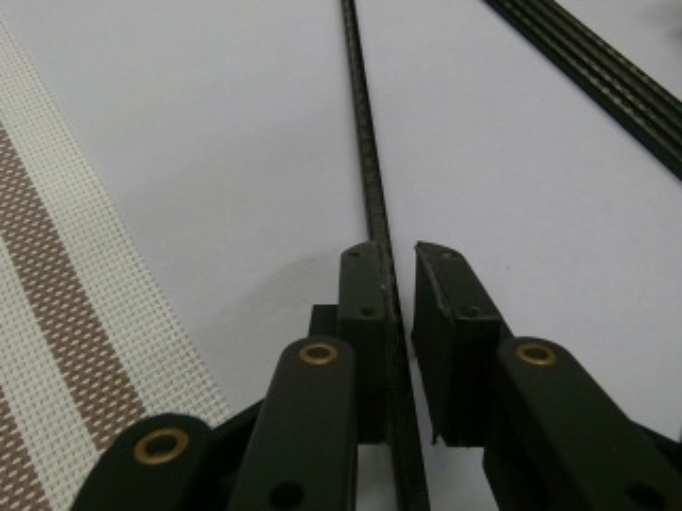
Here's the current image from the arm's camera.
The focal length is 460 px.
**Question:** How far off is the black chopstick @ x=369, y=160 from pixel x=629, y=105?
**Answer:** about 8.7 cm

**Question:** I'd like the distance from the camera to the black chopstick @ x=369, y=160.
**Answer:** about 13.2 cm

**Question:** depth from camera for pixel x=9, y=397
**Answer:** about 10.1 cm

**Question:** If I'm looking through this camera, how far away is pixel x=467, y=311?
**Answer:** about 7.3 cm

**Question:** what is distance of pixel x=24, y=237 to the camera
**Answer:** about 11.7 cm

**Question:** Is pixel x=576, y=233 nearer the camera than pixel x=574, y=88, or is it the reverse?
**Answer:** pixel x=576, y=233

